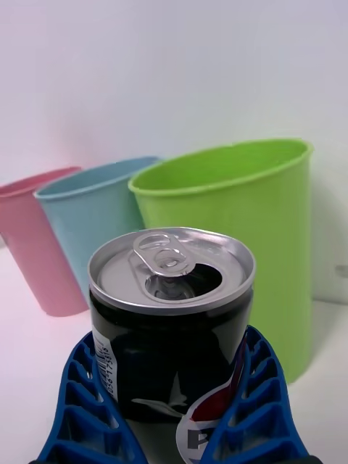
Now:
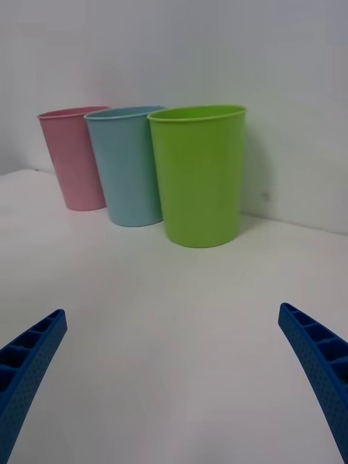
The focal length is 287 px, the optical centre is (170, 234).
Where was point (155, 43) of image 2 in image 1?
[130, 70]
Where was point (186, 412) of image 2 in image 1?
out of view
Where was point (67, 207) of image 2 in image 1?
[43, 311]
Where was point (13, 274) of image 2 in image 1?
out of view
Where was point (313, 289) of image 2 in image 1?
out of view
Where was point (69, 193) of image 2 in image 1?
[42, 295]
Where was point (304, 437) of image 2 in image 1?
out of view
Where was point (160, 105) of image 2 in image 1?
[151, 155]
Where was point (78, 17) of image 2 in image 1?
[26, 58]
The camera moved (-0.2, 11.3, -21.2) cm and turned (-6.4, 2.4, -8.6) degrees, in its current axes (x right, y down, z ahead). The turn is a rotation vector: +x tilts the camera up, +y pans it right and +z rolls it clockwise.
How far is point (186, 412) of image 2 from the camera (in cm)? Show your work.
Match in image 1: out of view, so can't triangulate
Depth ≈ 26.7 cm
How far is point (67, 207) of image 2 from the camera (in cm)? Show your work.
Match in image 1: (43, 311)
Lens distortion: small
Without the rotation = (43, 311) rotated by (6.4, -2.4, 8.6) degrees = (23, 258)
Parallax in y = 258 - 207 = 51 px
Pixels from centre = 258 - 234 = 24 px
Depth = (focal length * move down - pixels from centre * move ahead) / parallax = (287 * 11.3 - 24 * (-21.2)) / 51 = (3243.1 - (-508.8)) / 51 = 3751.9 / 51 = 73.6 cm
